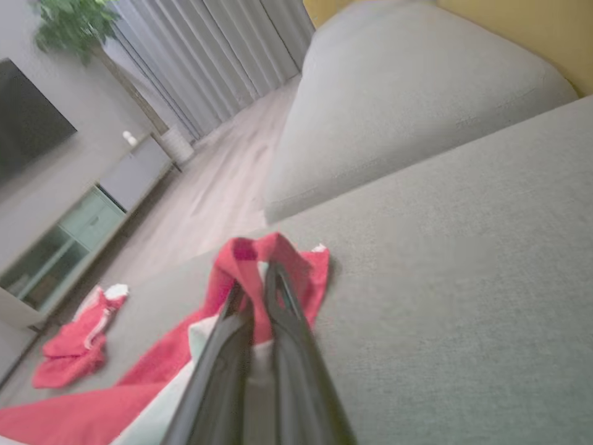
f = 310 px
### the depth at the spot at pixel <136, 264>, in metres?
around 1.87m

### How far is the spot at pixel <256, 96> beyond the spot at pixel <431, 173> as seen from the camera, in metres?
around 3.37m

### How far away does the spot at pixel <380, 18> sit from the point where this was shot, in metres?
around 1.30m

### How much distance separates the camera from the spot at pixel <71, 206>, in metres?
around 1.99m

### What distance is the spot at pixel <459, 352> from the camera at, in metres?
around 0.21m

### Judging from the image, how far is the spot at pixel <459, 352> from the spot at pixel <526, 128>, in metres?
around 0.29m

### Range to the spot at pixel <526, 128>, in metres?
around 0.37m

